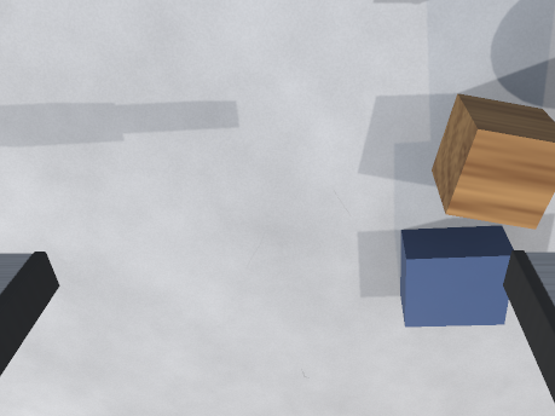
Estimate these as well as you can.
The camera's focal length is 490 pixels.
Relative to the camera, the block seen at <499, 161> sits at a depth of fourteen centimetres.
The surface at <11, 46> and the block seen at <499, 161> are sixteen centimetres apart.
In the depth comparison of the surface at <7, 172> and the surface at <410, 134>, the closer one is the surface at <410, 134>.
